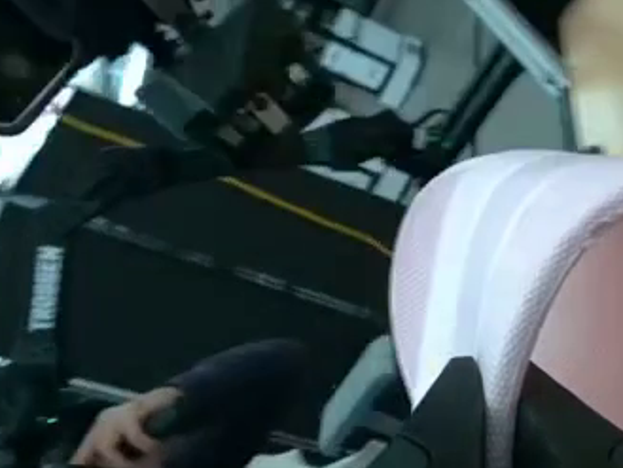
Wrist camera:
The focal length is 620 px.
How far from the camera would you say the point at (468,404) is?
~0.08 m
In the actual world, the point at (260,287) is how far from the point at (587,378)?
~2.02 m
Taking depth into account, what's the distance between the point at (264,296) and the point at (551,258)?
~2.06 m
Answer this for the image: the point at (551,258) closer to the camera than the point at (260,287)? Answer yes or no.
Yes
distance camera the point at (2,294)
~1.95 m
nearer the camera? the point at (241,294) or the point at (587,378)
The point at (587,378)
